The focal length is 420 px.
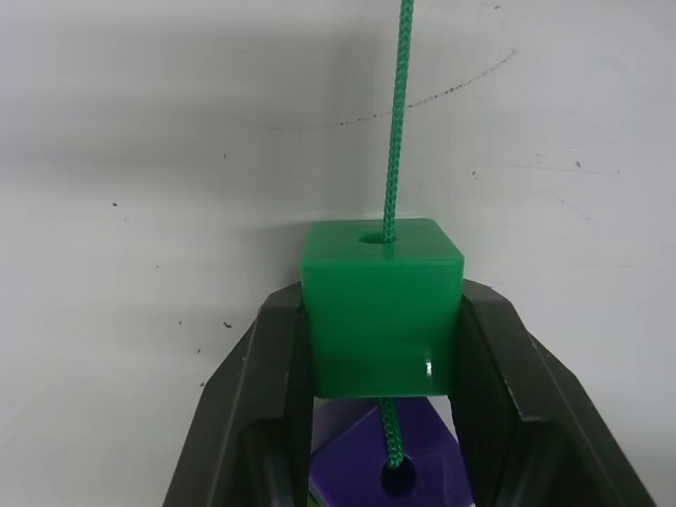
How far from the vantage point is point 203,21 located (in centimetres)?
8.7

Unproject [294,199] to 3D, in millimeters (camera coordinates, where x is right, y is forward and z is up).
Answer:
(-10, 97, 12)

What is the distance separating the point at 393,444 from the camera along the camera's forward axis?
0.295 ft

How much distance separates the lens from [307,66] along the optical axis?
0.291 feet

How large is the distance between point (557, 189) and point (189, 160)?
85 mm

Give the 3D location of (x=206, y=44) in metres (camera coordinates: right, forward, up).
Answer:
(-0.028, 0.089, 0.044)

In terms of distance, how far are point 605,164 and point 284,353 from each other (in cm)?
8.3

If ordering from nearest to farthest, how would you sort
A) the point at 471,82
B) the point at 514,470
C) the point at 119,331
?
the point at 514,470
the point at 471,82
the point at 119,331

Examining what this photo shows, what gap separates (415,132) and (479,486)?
0.229 feet

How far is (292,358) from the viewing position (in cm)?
6.5

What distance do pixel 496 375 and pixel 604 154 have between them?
0.206 feet

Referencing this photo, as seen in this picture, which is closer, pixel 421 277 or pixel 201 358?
pixel 421 277

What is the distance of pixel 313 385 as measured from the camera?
0.081 m

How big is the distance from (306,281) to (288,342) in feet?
0.039

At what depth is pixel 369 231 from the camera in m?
0.086

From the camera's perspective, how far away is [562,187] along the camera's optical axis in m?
0.096

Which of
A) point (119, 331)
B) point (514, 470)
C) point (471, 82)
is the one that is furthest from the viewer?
point (119, 331)

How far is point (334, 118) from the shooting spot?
9.1 cm

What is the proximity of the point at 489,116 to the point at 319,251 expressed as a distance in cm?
4.9

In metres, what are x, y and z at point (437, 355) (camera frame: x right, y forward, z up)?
(0.019, 0.079, -0.020)

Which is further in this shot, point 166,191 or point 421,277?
point 166,191

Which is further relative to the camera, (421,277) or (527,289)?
(527,289)

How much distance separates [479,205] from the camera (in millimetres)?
97
